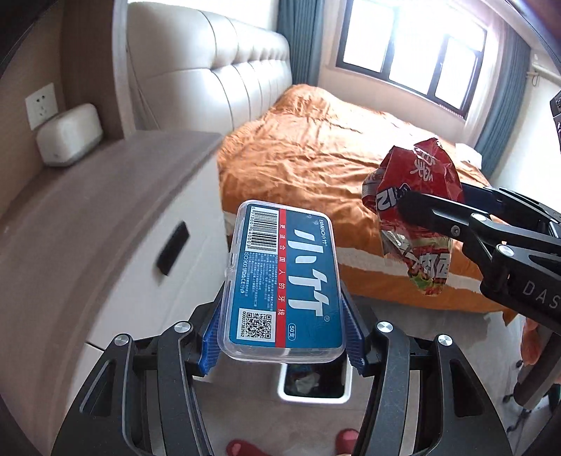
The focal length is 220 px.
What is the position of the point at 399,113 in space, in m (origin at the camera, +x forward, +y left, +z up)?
(1.763, -1.253, 1.285)

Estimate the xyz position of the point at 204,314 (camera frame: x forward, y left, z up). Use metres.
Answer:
(0.083, 0.032, -0.033)

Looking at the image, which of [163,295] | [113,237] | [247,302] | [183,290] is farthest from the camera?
[183,290]

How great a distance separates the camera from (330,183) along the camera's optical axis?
713 mm

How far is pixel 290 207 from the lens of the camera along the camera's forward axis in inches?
4.76

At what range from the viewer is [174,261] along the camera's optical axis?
0.271 meters

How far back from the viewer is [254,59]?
0.833 meters

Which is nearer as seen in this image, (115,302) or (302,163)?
(115,302)

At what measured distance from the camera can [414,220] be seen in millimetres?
101

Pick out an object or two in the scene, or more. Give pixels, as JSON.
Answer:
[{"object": "clear dental floss pick box", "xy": [285, 284]}]

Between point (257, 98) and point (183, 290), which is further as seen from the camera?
point (257, 98)

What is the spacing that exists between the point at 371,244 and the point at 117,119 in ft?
2.370

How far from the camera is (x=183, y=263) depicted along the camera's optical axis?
0.304 metres

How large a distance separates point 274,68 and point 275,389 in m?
1.775

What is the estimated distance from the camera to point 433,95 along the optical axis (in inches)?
61.72

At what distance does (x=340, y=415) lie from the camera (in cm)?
61.7

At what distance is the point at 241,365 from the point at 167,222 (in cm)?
74.2

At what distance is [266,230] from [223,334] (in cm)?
5.4
